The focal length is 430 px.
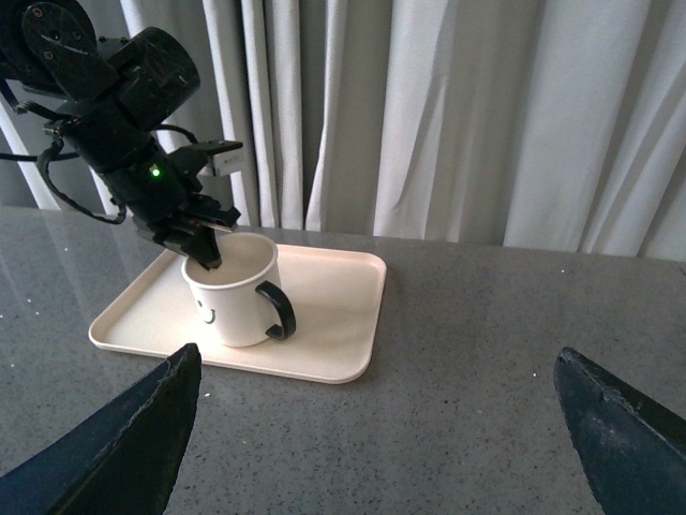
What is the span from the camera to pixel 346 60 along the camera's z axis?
51.9 centimetres

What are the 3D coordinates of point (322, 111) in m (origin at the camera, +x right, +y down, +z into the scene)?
(-0.028, -0.198, 0.556)

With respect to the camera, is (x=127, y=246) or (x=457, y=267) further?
(x=127, y=246)

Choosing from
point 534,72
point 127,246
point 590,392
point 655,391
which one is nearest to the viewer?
point 590,392

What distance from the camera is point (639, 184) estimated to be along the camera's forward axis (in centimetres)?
51.5

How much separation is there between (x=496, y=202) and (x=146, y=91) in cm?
46.9

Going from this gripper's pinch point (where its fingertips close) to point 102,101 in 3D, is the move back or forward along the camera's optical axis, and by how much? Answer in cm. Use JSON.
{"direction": "forward", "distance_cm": 19.2}

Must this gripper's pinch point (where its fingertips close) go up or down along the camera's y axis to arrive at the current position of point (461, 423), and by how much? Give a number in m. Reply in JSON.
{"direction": "down", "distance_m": 0.115}

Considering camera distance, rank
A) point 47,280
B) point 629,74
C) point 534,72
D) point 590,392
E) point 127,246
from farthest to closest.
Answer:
point 127,246
point 47,280
point 534,72
point 629,74
point 590,392

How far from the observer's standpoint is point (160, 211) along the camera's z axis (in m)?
0.351

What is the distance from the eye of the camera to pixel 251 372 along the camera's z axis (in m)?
0.412

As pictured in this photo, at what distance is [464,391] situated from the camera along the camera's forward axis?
394mm

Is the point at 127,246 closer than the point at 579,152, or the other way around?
the point at 579,152

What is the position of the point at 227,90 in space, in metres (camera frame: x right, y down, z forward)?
(-0.149, -0.221, 0.545)

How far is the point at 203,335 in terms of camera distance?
0.456 m

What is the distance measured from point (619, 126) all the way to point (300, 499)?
1.671 feet

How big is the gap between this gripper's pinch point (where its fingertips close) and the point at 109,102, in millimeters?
291

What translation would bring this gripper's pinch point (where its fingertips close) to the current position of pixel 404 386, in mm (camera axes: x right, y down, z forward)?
(49, 94, 298)

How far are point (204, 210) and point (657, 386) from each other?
17.64 inches

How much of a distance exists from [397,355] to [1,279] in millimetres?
514

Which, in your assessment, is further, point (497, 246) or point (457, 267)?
point (497, 246)

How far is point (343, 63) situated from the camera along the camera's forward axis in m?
0.519

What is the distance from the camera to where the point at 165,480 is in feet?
0.274

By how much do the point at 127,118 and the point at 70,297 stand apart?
30.9 centimetres

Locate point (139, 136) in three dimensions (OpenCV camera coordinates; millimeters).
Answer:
(-152, -94, 317)

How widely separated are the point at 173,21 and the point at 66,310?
0.377 m

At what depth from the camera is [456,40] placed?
18.18 inches
